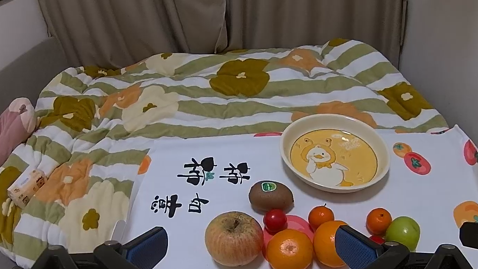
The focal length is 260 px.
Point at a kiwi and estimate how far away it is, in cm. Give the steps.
Position in the image: (267, 195)
Opposite edges: (248, 196), (292, 194)
Size in the image = √((292 - 248)² + (196 - 194)²) = 44 px
Physical size ≈ 6.4 cm
Distance = focal length × physical size / size in the image = 260 × 6.4 / 44 = 37.8 cm
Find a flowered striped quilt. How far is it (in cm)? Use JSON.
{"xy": [102, 120], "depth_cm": 96.5}
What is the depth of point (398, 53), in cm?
128.2
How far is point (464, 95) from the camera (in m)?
0.812
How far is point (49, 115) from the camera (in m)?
0.918
